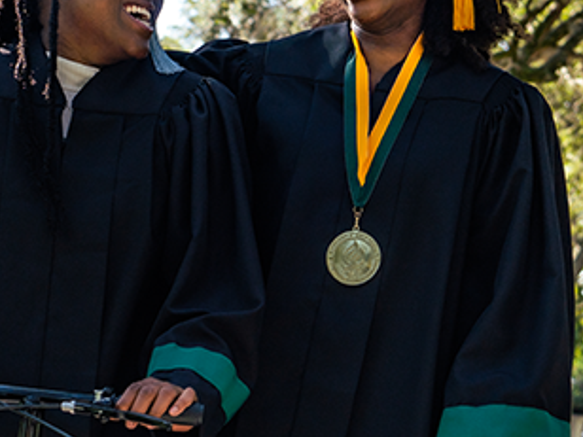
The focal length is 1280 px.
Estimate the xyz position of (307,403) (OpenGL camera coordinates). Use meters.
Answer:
(0.04, -0.43, -3.00)

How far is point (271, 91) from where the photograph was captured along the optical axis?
332 cm

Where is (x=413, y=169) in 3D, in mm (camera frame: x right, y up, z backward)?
(294, 119, -3120)

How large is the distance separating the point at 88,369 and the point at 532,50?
29.5 ft

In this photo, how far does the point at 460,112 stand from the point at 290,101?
43 centimetres

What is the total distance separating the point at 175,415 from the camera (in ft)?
8.33

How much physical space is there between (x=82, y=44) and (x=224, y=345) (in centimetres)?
83

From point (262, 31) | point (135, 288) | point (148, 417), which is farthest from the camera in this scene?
point (262, 31)

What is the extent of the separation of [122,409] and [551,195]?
1253 millimetres

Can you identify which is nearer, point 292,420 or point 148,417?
point 148,417

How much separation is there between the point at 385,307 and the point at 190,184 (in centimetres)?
54

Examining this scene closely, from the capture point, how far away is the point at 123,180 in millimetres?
2946

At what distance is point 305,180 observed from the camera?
3.14 m

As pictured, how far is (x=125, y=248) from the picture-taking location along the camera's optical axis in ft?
9.62

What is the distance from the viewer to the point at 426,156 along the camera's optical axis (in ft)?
10.3

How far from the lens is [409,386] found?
299 cm

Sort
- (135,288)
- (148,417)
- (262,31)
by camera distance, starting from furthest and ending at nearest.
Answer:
(262,31) → (135,288) → (148,417)

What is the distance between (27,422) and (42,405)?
224 mm

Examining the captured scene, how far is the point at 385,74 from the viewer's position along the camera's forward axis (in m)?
3.31

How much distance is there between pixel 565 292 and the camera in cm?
301

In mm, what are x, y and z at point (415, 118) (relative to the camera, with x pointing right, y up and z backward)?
(307, 249, -3196)

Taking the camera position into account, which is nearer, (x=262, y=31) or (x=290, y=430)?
(x=290, y=430)

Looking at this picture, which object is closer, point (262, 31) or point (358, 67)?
point (358, 67)
